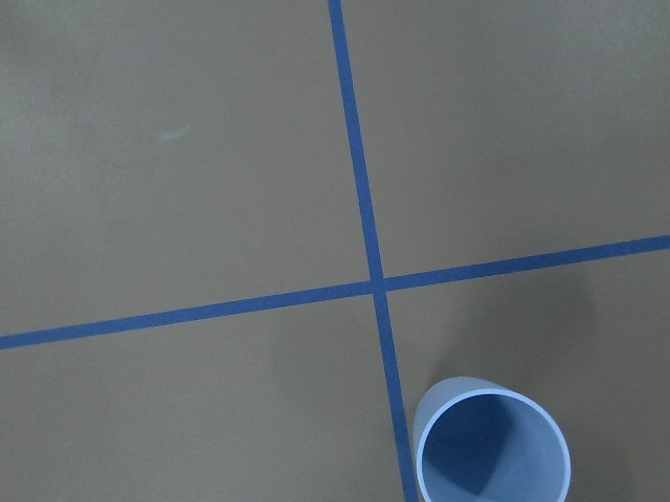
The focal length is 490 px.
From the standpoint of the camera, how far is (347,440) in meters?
0.362

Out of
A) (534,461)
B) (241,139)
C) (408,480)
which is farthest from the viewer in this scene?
(241,139)

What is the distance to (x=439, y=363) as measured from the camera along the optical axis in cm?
36.3

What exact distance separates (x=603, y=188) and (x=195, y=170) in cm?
31.3

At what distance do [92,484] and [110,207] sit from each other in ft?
0.701

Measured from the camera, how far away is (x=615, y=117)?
36.9 centimetres

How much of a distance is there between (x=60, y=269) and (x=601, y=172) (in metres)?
0.424

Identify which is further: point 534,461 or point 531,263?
point 531,263

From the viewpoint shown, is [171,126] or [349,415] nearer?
[349,415]

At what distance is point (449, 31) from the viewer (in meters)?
0.381

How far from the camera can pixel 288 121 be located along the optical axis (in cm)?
38.2

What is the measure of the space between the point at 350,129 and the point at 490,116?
10.8cm

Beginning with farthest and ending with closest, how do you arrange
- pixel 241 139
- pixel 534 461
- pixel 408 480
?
pixel 241 139 > pixel 408 480 > pixel 534 461

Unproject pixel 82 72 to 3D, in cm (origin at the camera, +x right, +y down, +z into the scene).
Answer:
(-20.5, -14.7, 39.4)

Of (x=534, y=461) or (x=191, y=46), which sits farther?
(x=191, y=46)

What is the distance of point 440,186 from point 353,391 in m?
0.169

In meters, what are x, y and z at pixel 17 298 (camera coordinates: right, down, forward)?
(-0.251, 0.035, 0.383)

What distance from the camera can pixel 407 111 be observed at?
0.378m

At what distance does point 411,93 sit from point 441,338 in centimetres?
19.0

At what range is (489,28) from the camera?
37.9cm

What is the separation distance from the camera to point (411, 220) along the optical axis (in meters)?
0.371

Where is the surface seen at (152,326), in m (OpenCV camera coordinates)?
(-0.141, 0.056, 0.376)

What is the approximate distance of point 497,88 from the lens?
1.233ft
